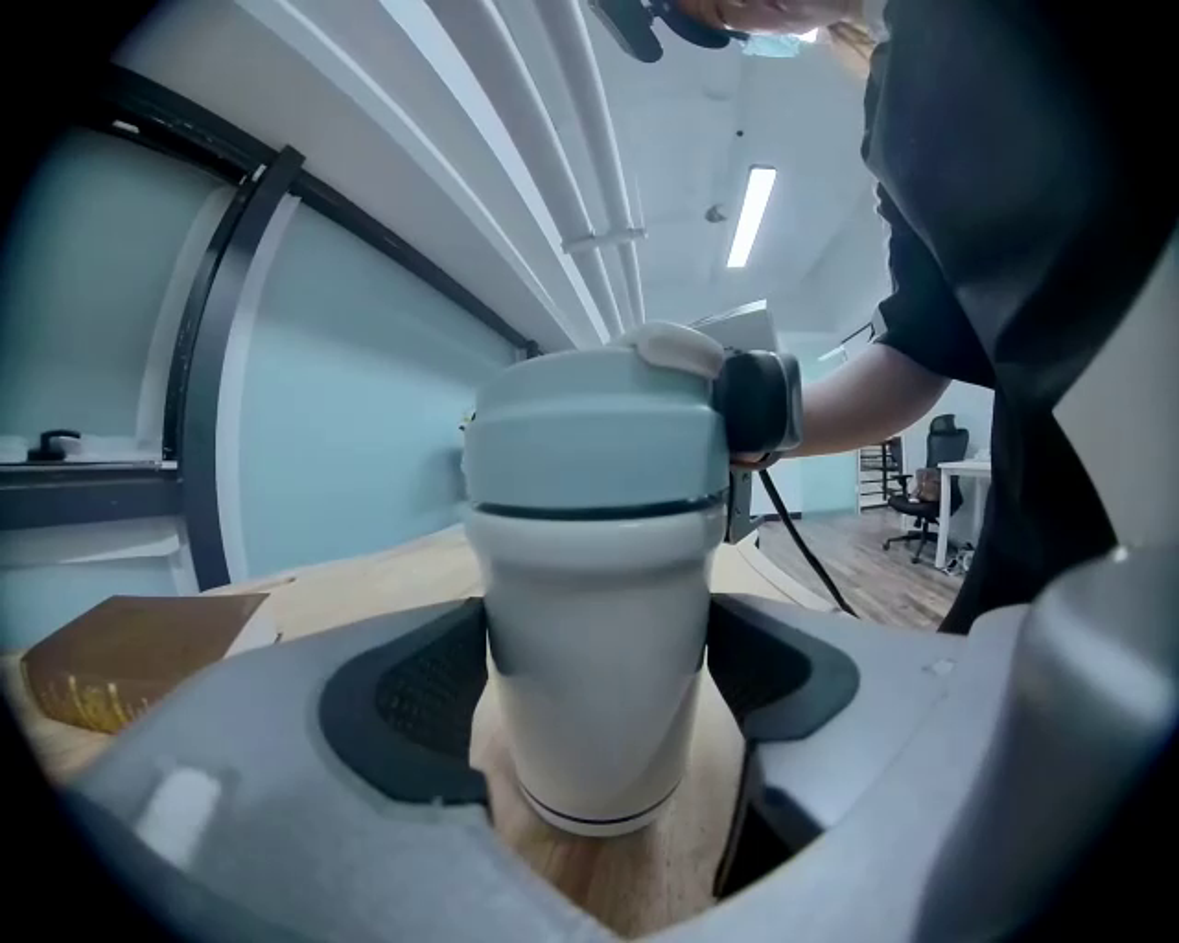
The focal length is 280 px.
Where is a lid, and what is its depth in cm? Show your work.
Position in the image: (616, 428)
Edge pixels: (591, 351), (598, 514)
Size in pixels = sqrt((598 - 591)^2 + (514 - 351)^2) = 163 px
Real size: about 3.4 cm
Depth = focal length * real size / size in pixels = 280 * 3.4 / 163 = 5.8 cm
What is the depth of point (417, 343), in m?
1.005
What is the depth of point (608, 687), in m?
0.061
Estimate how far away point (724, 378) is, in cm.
7.5
